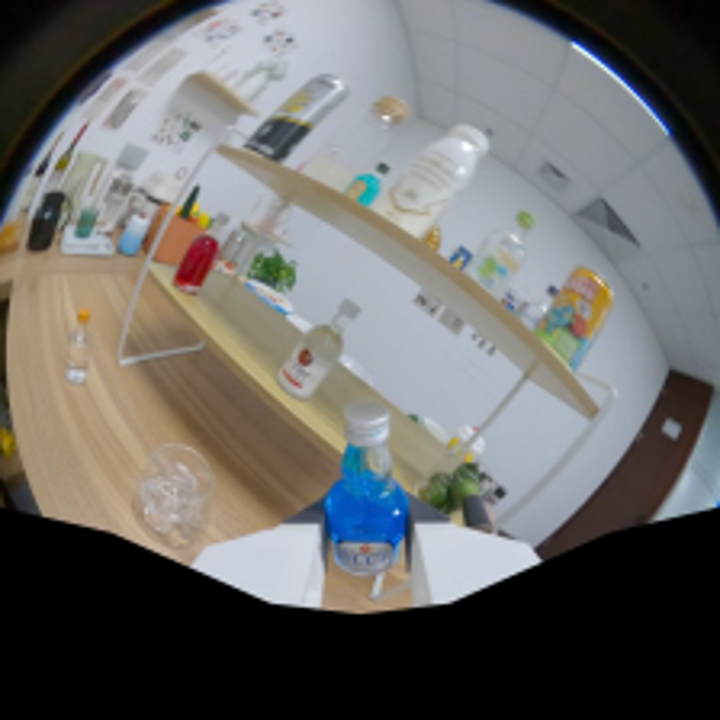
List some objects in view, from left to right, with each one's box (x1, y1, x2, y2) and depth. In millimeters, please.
clear glass: [135, 444, 215, 546]; 199 mm
wooden shelf: [148, 264, 444, 489]; 294 mm
red liquid bottle: [174, 235, 219, 296]; 258 mm
wooden shelf: [219, 145, 598, 418]; 214 mm
green potted plant: [248, 251, 296, 292]; 1392 mm
white bottle: [276, 299, 360, 399]; 235 mm
white bottle: [373, 125, 489, 238]; 198 mm
clear bottle with green cap: [463, 212, 534, 299]; 194 mm
yellow can: [537, 267, 614, 370]; 178 mm

